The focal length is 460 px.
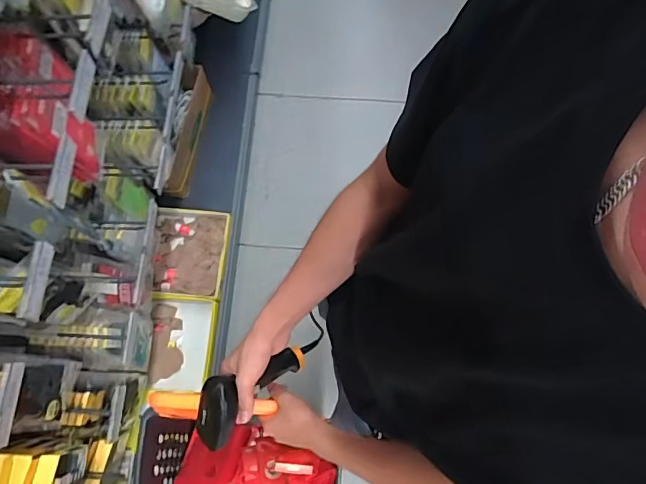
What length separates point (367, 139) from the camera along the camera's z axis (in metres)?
1.774

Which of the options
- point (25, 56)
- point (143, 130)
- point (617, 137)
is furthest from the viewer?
point (143, 130)

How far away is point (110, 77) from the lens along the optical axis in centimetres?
107.9

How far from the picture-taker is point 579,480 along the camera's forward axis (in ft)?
0.800

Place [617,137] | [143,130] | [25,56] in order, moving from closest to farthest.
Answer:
[617,137] → [25,56] → [143,130]

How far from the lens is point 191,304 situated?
4.704 ft

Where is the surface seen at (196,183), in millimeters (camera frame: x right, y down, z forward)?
(-466, -217, 1699)

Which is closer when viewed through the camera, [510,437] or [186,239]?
[510,437]

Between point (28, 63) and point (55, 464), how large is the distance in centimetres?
67.6

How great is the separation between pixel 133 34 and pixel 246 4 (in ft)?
1.550

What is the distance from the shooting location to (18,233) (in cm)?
83.3

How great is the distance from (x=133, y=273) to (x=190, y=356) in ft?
1.255

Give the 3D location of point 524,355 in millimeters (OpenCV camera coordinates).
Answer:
(109, 62, 251)

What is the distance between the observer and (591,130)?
221mm

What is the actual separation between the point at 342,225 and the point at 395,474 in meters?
0.269

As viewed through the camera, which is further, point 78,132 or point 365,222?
point 78,132

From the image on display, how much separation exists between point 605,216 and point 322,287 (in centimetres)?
38.1

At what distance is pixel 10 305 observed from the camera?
672 mm

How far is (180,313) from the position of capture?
55.95 inches

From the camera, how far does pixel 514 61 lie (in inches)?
10.04

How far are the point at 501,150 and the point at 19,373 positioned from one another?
2.024ft

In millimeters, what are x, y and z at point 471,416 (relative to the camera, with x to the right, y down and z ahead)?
(104, 122, 321)
